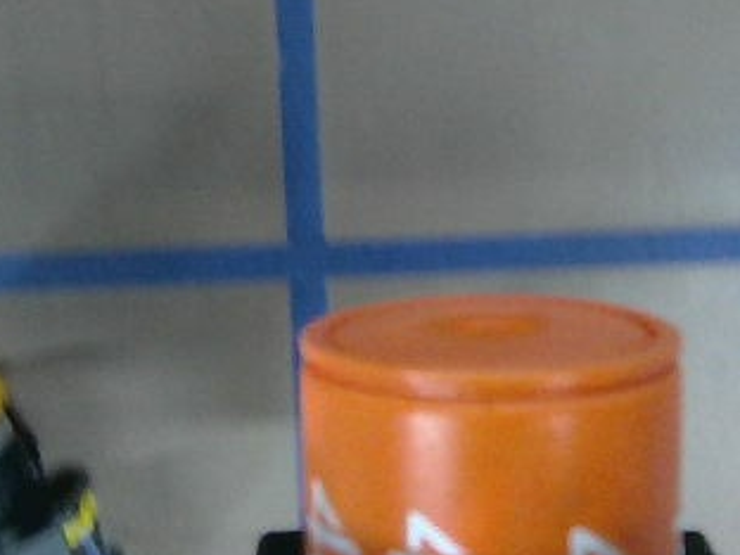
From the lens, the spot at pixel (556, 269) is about 0.301 m away.
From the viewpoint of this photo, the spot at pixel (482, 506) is 0.124 m away.
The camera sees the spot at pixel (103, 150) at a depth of 0.284 m.
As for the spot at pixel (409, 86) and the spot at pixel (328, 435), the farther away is the spot at pixel (409, 86).
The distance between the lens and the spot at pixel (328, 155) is 0.289 m.
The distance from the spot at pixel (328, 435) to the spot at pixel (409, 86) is 0.170 m.
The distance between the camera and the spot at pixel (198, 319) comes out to 0.294 m.
